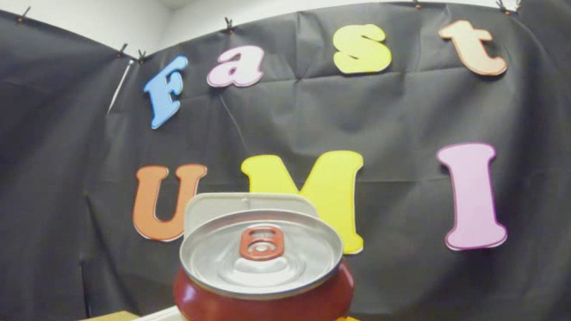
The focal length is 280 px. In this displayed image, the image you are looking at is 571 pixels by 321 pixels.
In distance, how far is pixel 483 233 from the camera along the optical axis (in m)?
0.51

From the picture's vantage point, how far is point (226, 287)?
71mm

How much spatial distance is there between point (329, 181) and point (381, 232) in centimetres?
20.7

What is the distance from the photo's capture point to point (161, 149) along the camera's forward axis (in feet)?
3.22

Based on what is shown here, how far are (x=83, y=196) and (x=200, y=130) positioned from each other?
0.65 m

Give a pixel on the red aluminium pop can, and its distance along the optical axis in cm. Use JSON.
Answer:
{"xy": [261, 314], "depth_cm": 6.8}

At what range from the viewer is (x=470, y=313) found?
471 millimetres

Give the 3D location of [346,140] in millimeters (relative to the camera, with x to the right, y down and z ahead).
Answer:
(170, -65, 752)

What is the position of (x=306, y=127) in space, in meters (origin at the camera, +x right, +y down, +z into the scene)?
(0.061, -0.111, 0.807)

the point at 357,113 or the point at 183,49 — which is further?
the point at 183,49

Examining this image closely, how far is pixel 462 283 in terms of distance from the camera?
50.5 cm

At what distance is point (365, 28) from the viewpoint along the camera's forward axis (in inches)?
33.45

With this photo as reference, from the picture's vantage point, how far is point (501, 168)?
1.776 ft

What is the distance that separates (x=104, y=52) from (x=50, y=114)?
1.704ft

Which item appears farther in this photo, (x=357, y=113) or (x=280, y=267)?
(x=357, y=113)

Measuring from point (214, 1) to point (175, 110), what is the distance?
1410mm

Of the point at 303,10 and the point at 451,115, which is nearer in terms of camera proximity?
the point at 451,115

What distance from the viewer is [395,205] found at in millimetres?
640
